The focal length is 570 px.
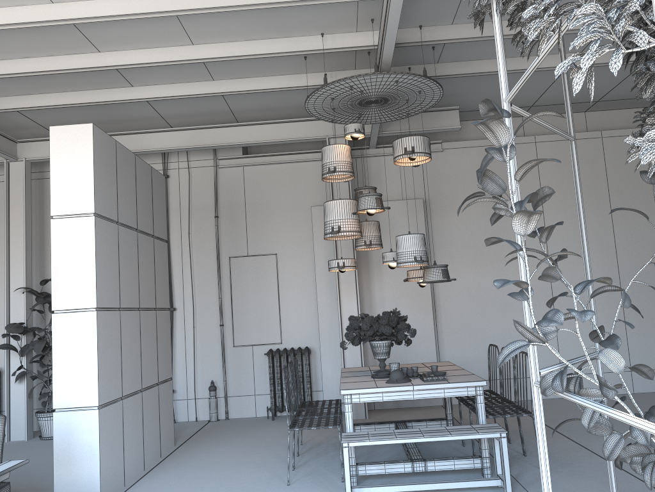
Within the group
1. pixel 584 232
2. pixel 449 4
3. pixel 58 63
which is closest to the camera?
pixel 584 232

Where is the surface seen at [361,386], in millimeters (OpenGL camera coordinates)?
(296, -1213, -4902)

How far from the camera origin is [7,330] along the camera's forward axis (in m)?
7.13

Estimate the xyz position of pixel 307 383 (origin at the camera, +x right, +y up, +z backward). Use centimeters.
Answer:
(-27, -192, -792)

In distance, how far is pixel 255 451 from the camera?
20.2 ft

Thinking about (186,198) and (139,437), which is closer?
(139,437)

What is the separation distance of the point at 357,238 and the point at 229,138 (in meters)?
2.83

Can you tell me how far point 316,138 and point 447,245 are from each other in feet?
8.16

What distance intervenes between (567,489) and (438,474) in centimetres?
105

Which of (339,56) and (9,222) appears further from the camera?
(9,222)

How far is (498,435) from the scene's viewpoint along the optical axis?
14.0 ft

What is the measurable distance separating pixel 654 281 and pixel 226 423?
21.3 feet

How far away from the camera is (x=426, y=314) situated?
26.8ft

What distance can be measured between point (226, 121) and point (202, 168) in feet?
2.73

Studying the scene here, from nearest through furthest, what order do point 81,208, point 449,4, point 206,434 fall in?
point 81,208 → point 449,4 → point 206,434

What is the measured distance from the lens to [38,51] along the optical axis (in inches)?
232

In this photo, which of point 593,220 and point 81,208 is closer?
point 81,208

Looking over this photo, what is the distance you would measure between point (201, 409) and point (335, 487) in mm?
4032

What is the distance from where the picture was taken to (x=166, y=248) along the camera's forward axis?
6.89 meters

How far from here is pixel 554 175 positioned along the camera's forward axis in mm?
8489

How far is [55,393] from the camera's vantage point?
4770 mm

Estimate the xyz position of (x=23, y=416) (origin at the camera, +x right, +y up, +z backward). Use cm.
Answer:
(-412, -232, -770)

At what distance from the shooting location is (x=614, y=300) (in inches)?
325
